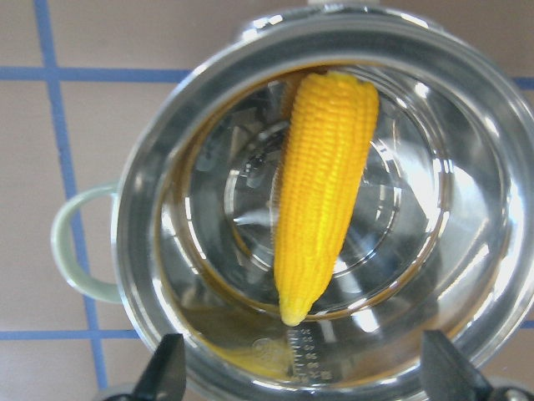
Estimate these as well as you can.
Prompt: Estimate the distance between the camera and the corn at pixel [335, 114]. Use inches. Round it.
Response: 9 in, roughly.

Prompt: Does the corn at pixel [335, 114] fit in 4 in of space side to side?
Response: Yes.

